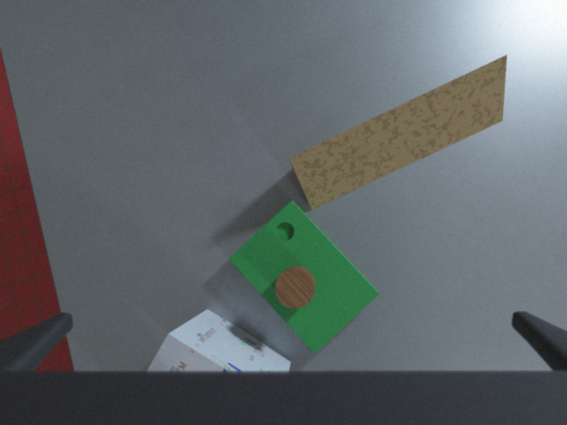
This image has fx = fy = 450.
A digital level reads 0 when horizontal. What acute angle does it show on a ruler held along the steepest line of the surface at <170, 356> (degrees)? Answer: 0
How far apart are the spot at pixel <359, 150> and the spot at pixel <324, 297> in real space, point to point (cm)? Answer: 10
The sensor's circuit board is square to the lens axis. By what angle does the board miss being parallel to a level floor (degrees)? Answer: 5
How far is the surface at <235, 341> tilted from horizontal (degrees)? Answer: 90
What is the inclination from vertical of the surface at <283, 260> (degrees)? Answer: 90
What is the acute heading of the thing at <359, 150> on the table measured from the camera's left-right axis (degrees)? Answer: 25
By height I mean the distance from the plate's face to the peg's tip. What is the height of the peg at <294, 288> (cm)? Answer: 3
